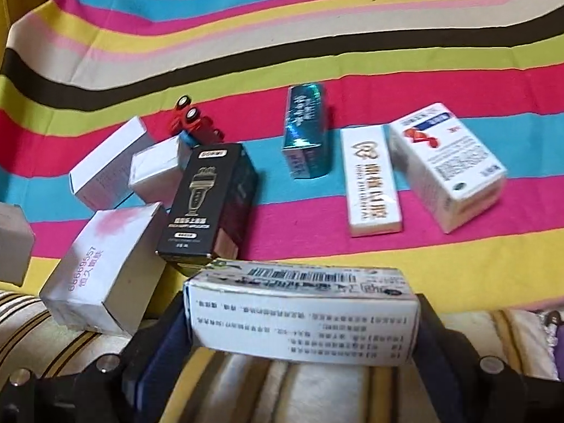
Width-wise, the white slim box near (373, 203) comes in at 3cm.
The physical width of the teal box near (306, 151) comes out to 3cm.
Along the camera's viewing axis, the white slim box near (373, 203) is 20cm out.
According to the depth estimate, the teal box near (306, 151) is 21cm from the camera.
